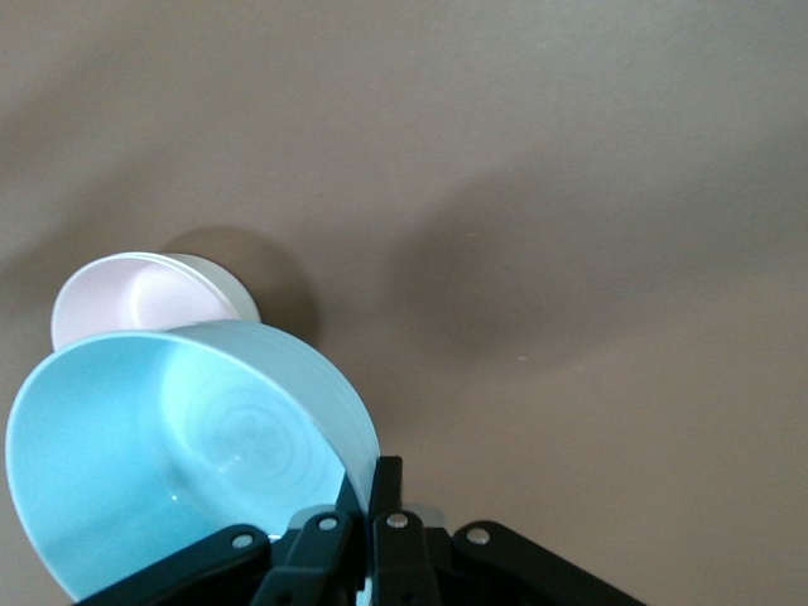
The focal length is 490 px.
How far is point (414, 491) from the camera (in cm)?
35.0
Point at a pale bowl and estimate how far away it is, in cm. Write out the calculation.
Position in the image: (139, 297)
Endpoints: (53, 306), (239, 280)
Size in the image = √((239 - 53)² + (306 - 280)²) = 188 px
True size ≈ 10.8 cm
Depth = focal length · true size / size in the image = 490 · 10.8 / 188 = 28.1 cm
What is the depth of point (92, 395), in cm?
15.9
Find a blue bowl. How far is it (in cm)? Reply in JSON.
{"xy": [190, 455], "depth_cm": 18.9}
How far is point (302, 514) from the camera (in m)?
0.180
